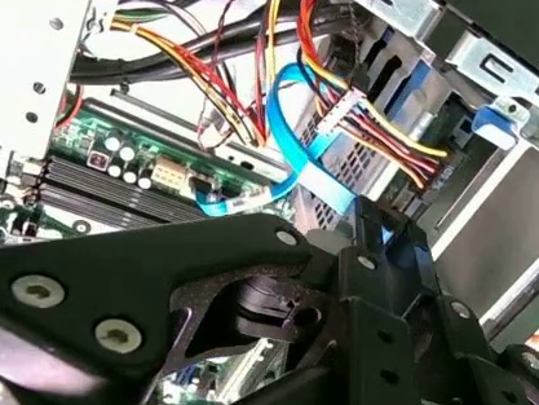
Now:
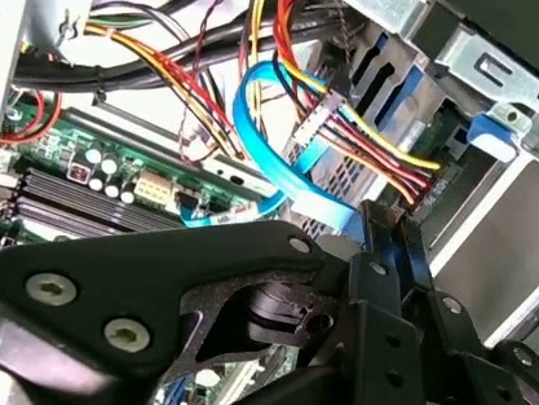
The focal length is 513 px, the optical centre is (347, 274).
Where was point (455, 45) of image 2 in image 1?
[463, 47]
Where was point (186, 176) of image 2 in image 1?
[199, 162]
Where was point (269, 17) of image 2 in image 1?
[284, 13]
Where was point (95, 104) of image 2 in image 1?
[113, 94]
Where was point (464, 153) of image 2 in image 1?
[469, 141]
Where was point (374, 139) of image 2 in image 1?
[387, 128]
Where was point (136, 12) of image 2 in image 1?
[155, 7]
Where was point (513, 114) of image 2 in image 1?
[513, 106]
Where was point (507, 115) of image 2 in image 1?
[508, 108]
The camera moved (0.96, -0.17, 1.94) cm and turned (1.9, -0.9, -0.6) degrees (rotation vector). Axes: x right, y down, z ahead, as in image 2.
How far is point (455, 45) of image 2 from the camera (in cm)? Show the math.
Match in image 1: (463, 47)
Lens distortion: small
Corrected for the turn = (463, 47) rotated by (-1.9, 0.9, 0.6) degrees = (472, 68)
Disparity in y = 68 - 45 = 23 px
Pixels from centre = 68 - 274 = -206 px
Depth = (focal length * move down - pixels from centre * move ahead) / disparity = (513 * (-0.17) - (-206) * 1.94) / 23 = (-87.21 - (-399.64)) / 23 = 312.43 / 23 = 13.6 cm
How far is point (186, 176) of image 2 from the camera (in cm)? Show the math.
Match in image 1: (199, 162)
Lens distortion: small
Corrected for the turn = (199, 162) rotated by (-1.9, 0.9, 0.6) degrees = (210, 179)
Disparity in x = 210 - 186 = 24 px
Pixels from centre = 210 - 347 = -137 px
Depth = (focal length * move right - pixels from centre * move ahead) / disparity = (513 * 0.96 - (-137) * 1.94) / 24 = (492.48 - (-265.78)) / 24 = 758.26 / 24 = 31.6 cm
